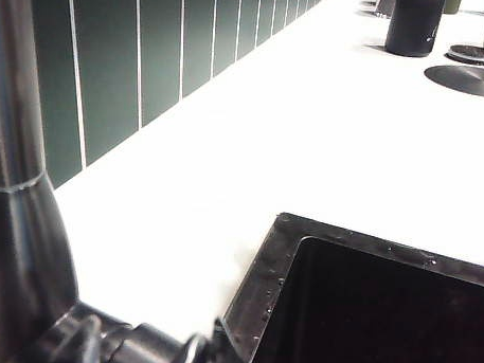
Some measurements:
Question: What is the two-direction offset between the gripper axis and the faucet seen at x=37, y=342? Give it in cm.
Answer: left by 4.7 cm, down by 5.9 cm

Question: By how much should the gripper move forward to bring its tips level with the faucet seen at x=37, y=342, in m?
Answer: 0.046 m

